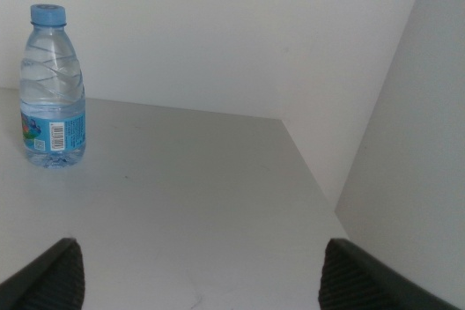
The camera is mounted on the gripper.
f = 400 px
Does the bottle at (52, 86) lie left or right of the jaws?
left
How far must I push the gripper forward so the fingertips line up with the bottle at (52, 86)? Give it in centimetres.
~30.1 cm
